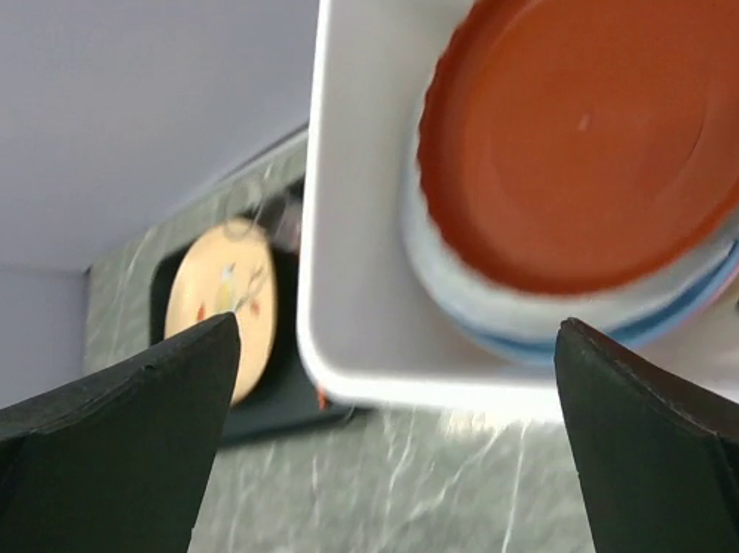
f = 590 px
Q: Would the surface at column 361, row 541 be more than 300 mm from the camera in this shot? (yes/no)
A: yes
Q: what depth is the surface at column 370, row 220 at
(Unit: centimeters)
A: 34.1 cm
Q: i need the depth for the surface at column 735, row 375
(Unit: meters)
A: 0.296 m
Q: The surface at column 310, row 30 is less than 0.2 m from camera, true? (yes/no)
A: no
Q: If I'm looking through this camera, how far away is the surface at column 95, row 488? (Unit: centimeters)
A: 9.0 cm
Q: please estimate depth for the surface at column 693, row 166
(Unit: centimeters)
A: 22.1 cm
